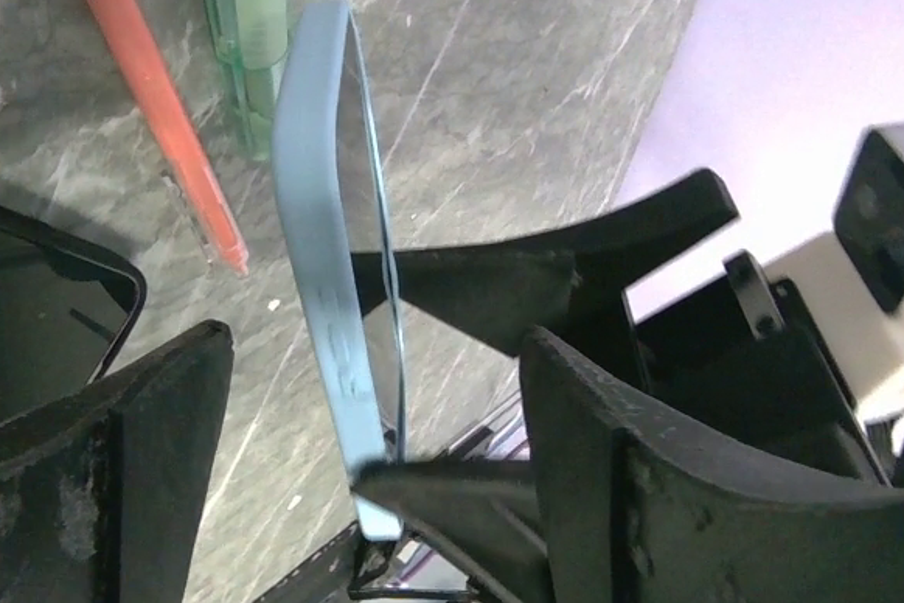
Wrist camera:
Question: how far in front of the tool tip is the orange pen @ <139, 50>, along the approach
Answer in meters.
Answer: 0.07

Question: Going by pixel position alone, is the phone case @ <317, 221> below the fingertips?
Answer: no

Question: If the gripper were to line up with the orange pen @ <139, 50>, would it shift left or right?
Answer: left

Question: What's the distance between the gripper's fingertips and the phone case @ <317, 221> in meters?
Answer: 0.04

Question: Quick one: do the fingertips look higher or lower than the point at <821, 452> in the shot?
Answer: higher

